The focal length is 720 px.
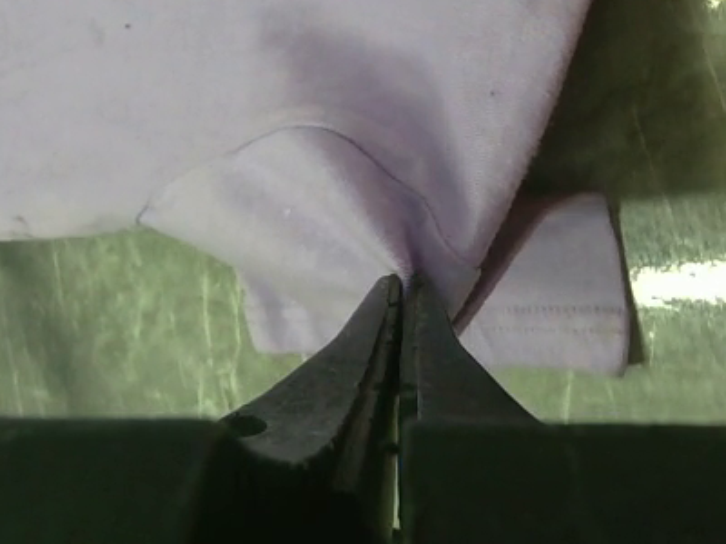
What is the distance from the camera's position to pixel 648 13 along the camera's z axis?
162 millimetres

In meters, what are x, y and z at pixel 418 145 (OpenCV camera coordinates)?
(0.017, -0.038, 0.210)

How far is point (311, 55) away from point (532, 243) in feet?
0.340

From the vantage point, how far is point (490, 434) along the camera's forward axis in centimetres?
3.4

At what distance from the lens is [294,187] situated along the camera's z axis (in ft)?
0.788

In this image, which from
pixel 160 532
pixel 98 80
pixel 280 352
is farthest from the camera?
pixel 98 80

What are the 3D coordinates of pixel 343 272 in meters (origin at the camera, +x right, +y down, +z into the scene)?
(-0.006, 0.000, 0.234)

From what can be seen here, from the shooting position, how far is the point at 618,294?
19.1 cm

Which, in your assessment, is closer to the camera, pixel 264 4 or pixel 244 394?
pixel 264 4

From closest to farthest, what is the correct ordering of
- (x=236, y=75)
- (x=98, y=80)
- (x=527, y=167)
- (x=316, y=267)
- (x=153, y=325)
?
(x=527, y=167) < (x=316, y=267) < (x=236, y=75) < (x=98, y=80) < (x=153, y=325)

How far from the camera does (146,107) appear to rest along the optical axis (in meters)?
0.331

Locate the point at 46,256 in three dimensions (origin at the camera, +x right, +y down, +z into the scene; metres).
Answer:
(-0.215, -0.012, 0.509)

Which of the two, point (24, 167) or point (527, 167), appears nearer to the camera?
point (527, 167)

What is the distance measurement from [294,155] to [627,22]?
11.5 cm

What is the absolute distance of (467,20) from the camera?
0.193 metres

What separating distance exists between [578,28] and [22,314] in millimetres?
531

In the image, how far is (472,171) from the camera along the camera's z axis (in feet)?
0.636

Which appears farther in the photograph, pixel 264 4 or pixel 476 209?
pixel 264 4

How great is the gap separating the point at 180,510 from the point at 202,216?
26.1 cm

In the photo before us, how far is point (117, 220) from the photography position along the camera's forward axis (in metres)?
0.364

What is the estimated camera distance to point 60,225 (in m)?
0.396

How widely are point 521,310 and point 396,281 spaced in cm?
8.7
